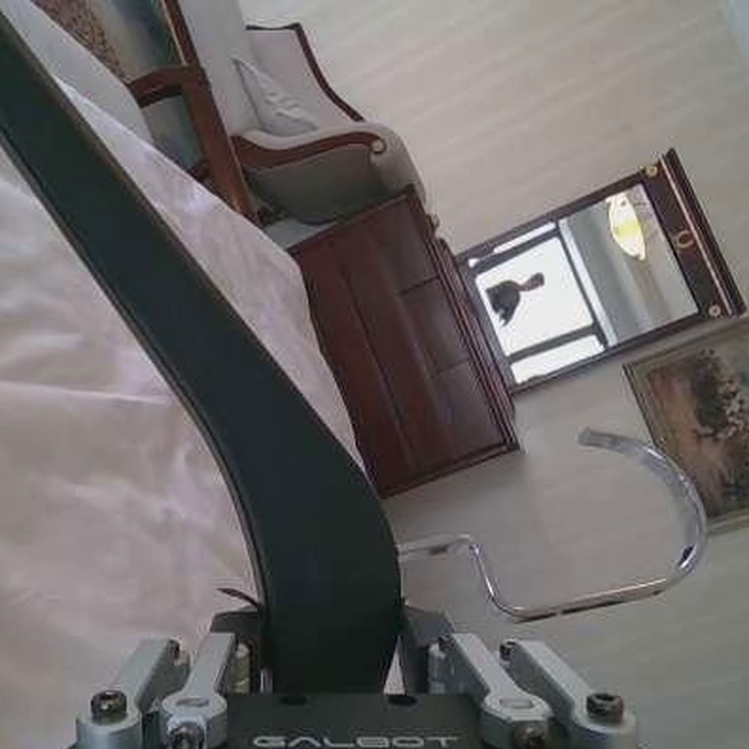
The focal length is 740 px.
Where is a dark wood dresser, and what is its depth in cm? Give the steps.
Pixel: (405, 348)
Endpoints: (356, 216), (453, 470)
Apparent size = sqrt((453 - 356)^2 + (470 - 216)^2) = 272 px
True size ≈ 113.0 cm
Depth = focal length * true size / apparent size = 740 * 113.0 / 272 = 307.4 cm
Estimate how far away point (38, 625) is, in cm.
53.5
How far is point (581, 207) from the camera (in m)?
3.202
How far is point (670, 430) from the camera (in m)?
3.130
